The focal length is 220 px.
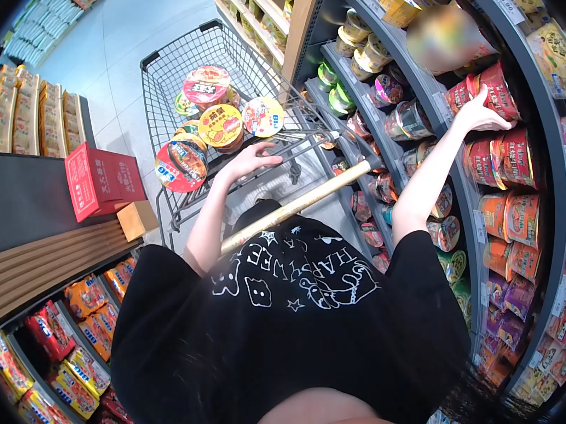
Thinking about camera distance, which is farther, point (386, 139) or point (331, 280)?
point (386, 139)

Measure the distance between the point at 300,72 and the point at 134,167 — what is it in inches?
45.05

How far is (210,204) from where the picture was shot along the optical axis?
1.251ft

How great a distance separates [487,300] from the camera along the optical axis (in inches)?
16.88

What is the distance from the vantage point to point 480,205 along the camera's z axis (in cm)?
40.2

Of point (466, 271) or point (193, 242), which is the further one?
point (466, 271)

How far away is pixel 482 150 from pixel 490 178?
67 mm

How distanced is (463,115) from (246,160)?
17.43 inches

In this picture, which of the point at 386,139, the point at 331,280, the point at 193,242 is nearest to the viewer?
the point at 331,280

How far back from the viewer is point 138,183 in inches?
46.16

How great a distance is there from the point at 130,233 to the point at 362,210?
1.360m

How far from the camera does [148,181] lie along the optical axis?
1.225 m

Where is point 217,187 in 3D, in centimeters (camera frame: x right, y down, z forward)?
(-12.3, -4.6, 39.6)

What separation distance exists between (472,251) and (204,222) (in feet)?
2.304

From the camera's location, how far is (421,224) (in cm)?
32.8

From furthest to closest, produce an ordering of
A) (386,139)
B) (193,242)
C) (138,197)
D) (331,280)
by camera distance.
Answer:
1. (138,197)
2. (386,139)
3. (193,242)
4. (331,280)

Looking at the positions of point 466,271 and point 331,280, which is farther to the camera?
point 466,271

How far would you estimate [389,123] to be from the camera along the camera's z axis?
2.069 ft

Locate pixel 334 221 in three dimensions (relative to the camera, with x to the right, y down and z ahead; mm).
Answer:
(332, 60, 1382)

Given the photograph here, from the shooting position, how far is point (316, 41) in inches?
23.28

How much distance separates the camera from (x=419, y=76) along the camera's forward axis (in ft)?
1.199

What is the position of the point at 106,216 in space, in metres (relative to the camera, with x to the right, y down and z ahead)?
(-1.060, 0.026, 0.988)

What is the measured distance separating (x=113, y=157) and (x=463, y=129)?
145.9cm
